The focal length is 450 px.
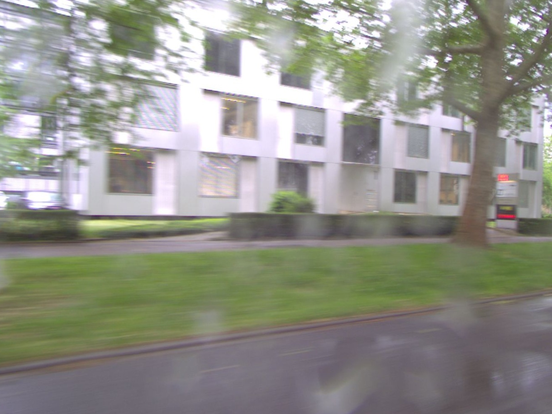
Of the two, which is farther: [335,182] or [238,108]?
[335,182]

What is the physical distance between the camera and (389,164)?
32.6 m

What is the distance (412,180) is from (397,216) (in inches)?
630

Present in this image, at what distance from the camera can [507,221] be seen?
945 inches

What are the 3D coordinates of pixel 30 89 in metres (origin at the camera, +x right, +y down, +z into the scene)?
(-8.83, -4.04, 16.09)

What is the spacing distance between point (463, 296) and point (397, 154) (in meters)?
26.8

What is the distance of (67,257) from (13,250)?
3.27 feet

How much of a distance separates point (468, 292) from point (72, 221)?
412 inches

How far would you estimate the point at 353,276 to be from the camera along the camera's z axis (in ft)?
27.5

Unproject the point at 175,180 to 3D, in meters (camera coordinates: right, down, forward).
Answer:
(-5.53, -1.39, 24.56)

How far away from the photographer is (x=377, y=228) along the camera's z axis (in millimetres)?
18765

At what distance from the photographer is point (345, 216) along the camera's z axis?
17834 millimetres

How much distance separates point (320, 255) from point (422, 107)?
6.52 metres

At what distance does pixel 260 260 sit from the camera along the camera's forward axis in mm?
9579

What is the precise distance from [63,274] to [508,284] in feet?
26.4

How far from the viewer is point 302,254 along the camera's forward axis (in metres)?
10.0

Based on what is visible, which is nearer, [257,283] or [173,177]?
[257,283]

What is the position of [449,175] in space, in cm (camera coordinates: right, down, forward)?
(1545, -267, 3939)

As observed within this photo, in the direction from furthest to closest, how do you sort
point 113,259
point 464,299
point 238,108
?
point 238,108 > point 113,259 > point 464,299

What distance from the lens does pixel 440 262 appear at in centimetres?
1013

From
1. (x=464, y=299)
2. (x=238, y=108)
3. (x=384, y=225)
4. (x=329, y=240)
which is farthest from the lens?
(x=238, y=108)

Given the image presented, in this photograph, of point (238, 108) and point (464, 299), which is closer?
point (464, 299)

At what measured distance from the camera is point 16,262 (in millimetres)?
7789
